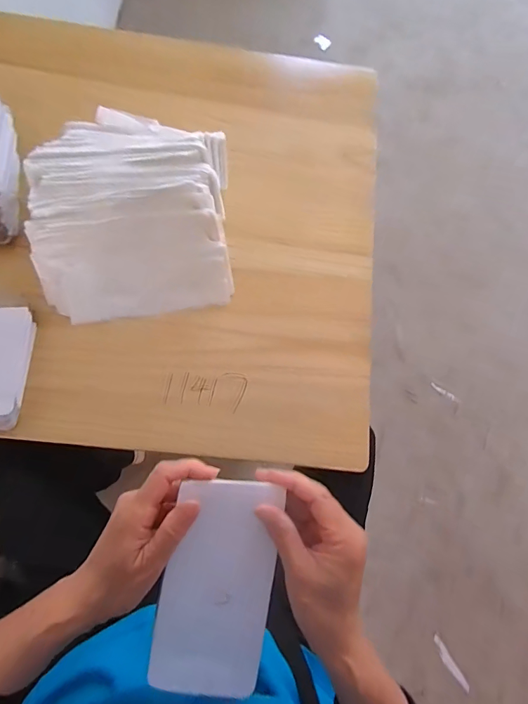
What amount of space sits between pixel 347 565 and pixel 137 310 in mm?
476

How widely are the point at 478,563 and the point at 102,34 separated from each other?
1.388 meters

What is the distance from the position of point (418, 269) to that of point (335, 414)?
0.948 m

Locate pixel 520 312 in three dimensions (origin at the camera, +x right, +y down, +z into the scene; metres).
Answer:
(0.770, -0.120, 1.207)

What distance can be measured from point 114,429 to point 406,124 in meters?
1.353

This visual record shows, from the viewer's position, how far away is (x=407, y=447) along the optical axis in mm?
1052

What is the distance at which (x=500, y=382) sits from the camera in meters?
1.174

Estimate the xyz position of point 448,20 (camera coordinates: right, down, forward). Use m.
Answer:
(0.632, -1.138, 1.355)

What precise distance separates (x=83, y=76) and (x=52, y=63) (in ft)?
0.166

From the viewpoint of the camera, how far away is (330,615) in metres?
0.293

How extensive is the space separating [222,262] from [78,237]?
0.216 meters

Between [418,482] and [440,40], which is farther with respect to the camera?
[440,40]

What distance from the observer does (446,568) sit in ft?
3.303

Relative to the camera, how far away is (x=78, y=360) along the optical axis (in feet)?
1.960

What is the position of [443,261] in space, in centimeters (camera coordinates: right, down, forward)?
(59.8, -30.4, 133.6)

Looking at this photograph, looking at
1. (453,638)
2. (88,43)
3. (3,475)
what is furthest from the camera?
(453,638)

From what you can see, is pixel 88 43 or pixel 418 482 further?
pixel 418 482

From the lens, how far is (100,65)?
69.8 centimetres

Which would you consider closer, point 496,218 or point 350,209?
point 350,209

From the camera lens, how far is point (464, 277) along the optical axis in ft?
4.277

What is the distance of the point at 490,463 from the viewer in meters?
1.042

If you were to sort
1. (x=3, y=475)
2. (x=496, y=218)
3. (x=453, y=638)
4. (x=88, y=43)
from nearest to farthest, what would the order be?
(x=3, y=475) < (x=88, y=43) < (x=453, y=638) < (x=496, y=218)

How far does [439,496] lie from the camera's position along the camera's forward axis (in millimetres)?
1033
